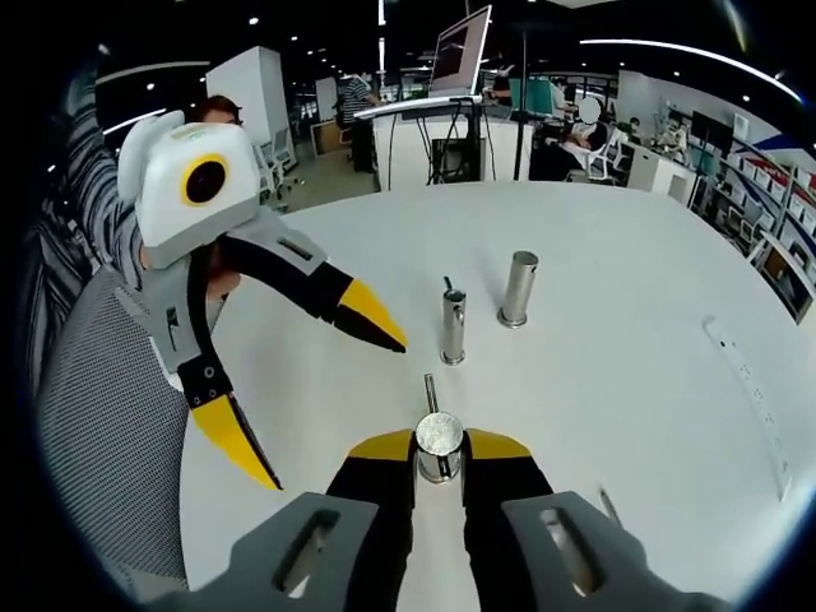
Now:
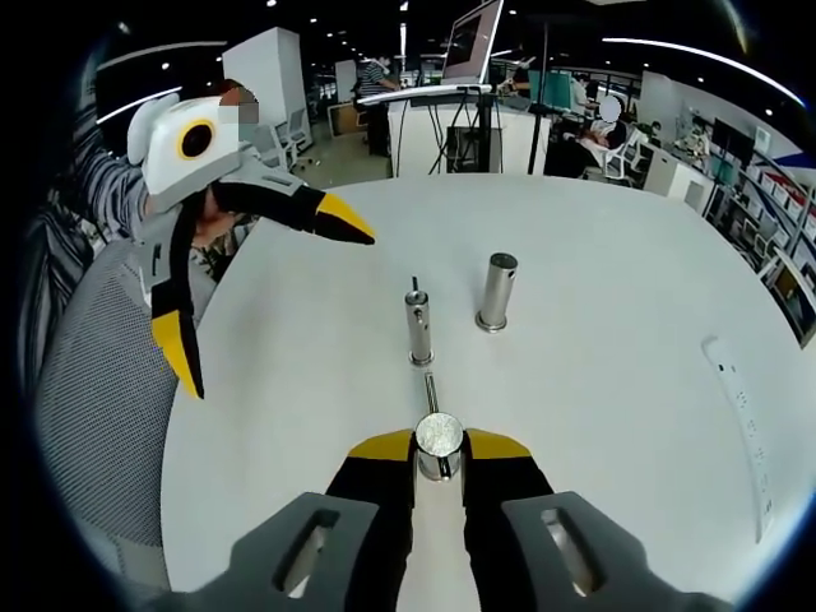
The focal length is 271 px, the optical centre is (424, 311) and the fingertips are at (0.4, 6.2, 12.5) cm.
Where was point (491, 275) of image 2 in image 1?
[514, 273]
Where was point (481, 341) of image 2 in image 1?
[504, 336]
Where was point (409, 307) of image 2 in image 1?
[449, 304]
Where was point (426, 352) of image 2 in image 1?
[457, 350]
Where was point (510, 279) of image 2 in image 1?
[532, 275]
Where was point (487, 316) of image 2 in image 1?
[509, 313]
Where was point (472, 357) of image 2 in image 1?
[496, 353]
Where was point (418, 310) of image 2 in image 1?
[458, 306]
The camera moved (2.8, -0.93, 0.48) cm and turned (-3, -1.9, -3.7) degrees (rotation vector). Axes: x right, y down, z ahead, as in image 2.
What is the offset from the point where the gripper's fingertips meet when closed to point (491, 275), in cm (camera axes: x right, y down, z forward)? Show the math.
Same point in image 1: (514, 273)
Lens distortion: small
Corrected for the turn = (514, 273) rotated by (3, 1.9, 3.7) degrees = (528, 264)
Shift in x = 528 - 491 = 37 px
Pixels from centre = 528 - 424 = 104 px
Depth = (focal length * move right - pixels from centre * move ahead) / shift = (271 * 2.8 - 104 * 0.48) / 37 = (758.8 - 49.92) / 37 = 708.88 / 37 = 19.2 cm
Right of the camera: about 4.9 cm
Down from the camera: about -2.6 cm
Offset = (right, down, depth) - fingertips = (4.9, -2.6, 19.2) - (0.4, 6.2, 12.5) = (4.5, -8.8, 6.7) cm
Would closing now pinch that exact spot? no
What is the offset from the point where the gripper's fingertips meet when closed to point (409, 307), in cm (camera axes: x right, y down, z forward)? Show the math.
Same point in image 1: (449, 304)
Lens distortion: small
Corrected for the turn = (449, 304) rotated by (3, 1.9, 3.7) degrees = (459, 292)
Shift in x = 459 - 409 = 50 px
Pixels from centre = 459 - 424 = 35 px
Depth = (focal length * move right - pixels from centre * move ahead) / shift = (271 * 2.8 - 35 * 0.48) / 50 = (758.8 - 16.8) / 50 = 742 / 50 = 14.8 cm
Right of the camera = (x - centre x) * depth / focal length = (409 - 424) * 14.8 / 271 = -0.8 cm
Down from the camera = (y - centre y) * depth / focal length = (307 - 311) * 14.8 / 271 = -0.2 cm
Offset = (right, down, depth) - fingertips = (-0.8, -0.2, 14.8) - (0.4, 6.2, 12.5) = (-1.2, -6.4, 2.3) cm
Would closing now pinch that exact spot? no
